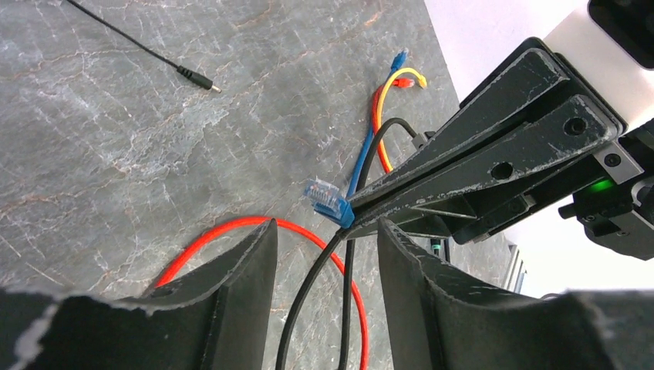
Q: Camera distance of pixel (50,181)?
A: Around 17.9 cm.
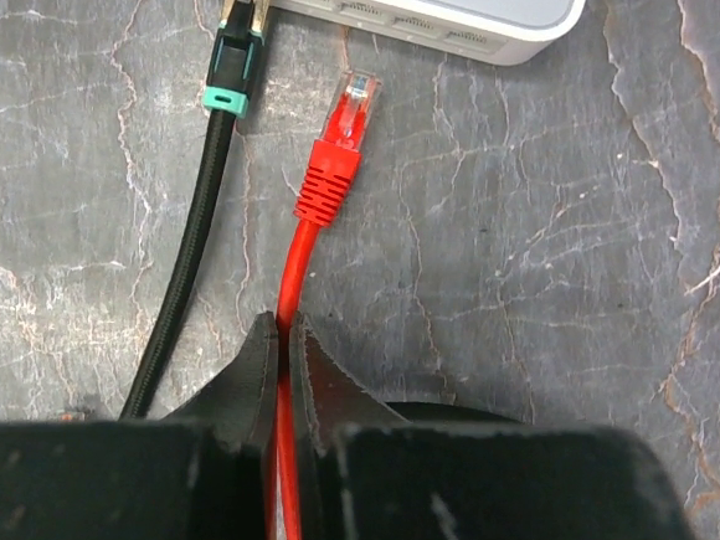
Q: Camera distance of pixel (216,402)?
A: Around 8.3 cm.
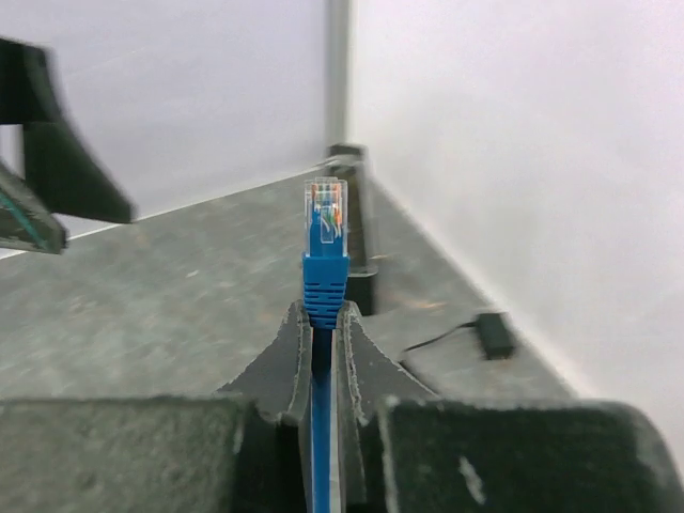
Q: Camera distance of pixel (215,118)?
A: Around 72.8 cm.
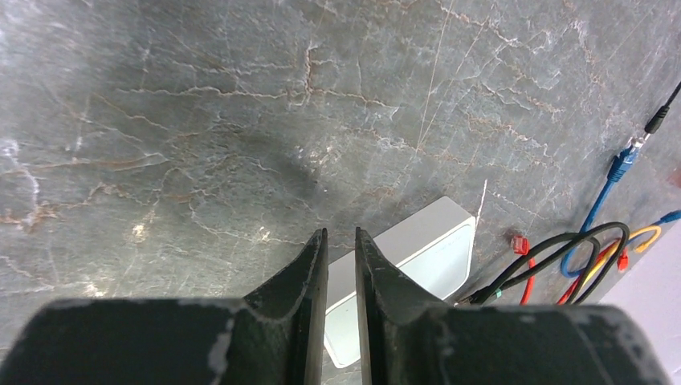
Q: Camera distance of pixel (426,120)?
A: Around 16.2 cm.
